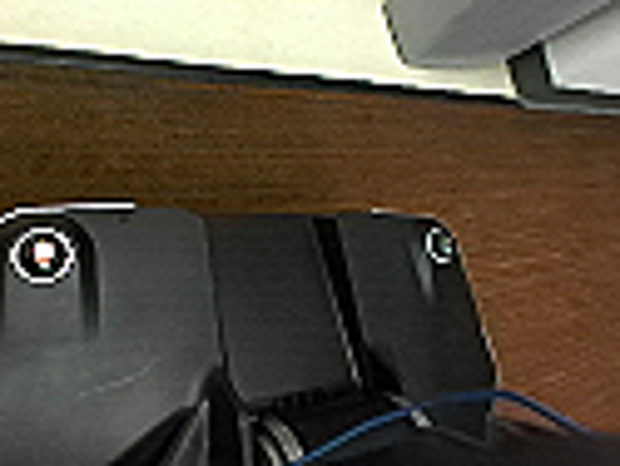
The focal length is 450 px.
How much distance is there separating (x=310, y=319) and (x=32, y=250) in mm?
337

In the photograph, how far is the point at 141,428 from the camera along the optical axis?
424 millimetres

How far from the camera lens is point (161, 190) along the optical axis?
0.636 metres

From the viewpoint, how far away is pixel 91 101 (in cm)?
74.1

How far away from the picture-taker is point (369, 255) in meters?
0.639

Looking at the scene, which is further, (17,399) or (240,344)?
(240,344)

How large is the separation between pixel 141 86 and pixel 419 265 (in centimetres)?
58.0

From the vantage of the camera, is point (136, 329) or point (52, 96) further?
point (52, 96)

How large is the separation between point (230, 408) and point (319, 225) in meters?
0.292

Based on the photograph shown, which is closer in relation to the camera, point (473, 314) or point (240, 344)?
point (240, 344)

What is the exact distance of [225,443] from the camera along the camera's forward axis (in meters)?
0.443

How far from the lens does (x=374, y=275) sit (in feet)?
2.066

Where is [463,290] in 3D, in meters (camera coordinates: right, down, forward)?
(0.235, 0.088, 0.715)

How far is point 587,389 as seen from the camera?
3.481 ft

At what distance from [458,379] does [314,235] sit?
0.284 metres

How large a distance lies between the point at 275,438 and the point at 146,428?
127mm

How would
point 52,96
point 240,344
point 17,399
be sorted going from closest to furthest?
point 17,399, point 240,344, point 52,96

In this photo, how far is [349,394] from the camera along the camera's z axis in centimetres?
53.9

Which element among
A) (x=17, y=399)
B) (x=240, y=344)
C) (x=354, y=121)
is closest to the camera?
(x=17, y=399)

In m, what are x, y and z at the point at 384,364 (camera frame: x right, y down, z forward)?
(0.094, 0.168, 0.581)

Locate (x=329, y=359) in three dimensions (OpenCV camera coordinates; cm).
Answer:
(2.5, 16.3, 58.2)

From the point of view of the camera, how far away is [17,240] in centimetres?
41.6

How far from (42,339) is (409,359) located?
1.440 feet
